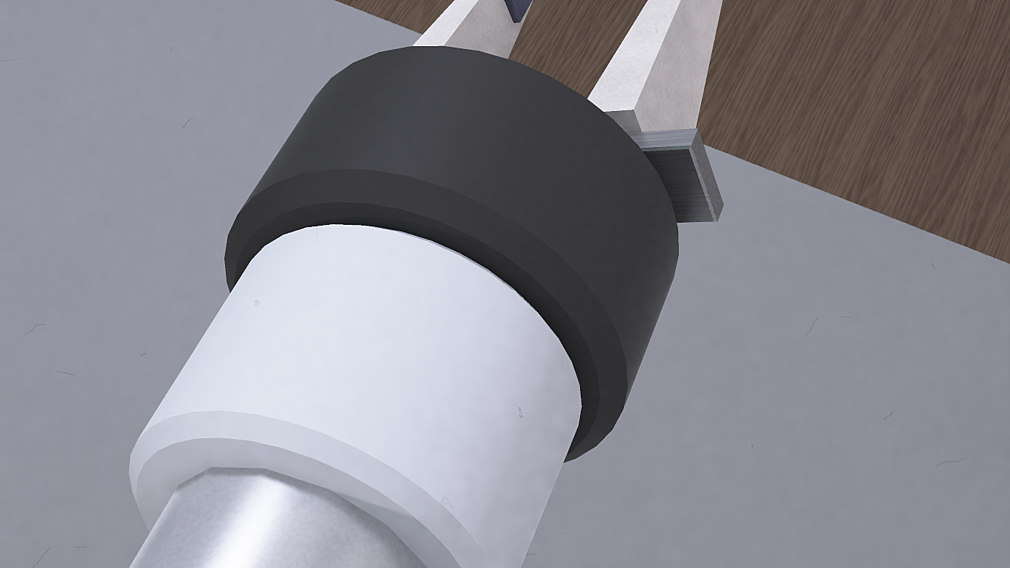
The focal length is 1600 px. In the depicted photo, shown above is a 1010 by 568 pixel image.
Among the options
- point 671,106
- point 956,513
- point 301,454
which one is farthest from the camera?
point 956,513

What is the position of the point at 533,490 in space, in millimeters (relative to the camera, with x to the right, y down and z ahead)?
(5, 35, 271)

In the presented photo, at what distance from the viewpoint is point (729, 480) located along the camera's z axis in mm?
637

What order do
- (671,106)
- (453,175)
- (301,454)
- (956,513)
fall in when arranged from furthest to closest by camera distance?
1. (956,513)
2. (671,106)
3. (453,175)
4. (301,454)

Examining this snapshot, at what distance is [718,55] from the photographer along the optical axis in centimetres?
173.6

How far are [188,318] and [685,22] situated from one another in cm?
38.3

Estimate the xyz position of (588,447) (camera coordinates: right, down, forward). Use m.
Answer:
(0.016, 0.032, 0.309)

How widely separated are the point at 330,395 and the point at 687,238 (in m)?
0.459

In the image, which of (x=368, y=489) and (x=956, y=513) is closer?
(x=368, y=489)

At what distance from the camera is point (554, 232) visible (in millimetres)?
277

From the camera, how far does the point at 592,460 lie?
64.1cm

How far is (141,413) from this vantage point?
2.144 feet

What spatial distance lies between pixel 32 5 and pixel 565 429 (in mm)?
561

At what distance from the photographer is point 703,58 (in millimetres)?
351

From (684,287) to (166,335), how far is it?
0.722 feet

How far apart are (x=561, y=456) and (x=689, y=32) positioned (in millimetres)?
107

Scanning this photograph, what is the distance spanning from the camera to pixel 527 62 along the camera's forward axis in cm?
173.3

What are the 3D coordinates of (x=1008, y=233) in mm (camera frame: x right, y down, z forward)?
(507, -51, 1616)

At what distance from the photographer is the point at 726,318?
26.58 inches

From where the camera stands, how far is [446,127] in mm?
283

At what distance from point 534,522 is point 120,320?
0.436 m

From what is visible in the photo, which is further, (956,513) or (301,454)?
(956,513)

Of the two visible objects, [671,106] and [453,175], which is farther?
[671,106]
